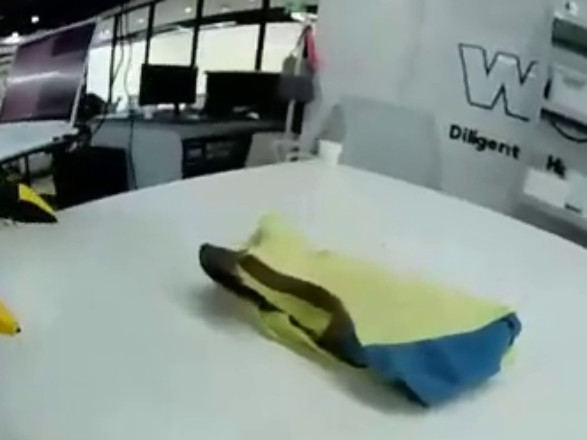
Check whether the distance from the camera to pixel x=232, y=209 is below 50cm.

no

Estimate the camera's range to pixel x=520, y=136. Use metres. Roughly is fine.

around 2.22m

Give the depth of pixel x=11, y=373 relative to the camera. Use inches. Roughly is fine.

around 9in

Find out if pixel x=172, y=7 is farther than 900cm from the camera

no

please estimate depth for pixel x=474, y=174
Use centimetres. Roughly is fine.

around 244cm

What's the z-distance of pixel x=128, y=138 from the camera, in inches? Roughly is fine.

around 95in

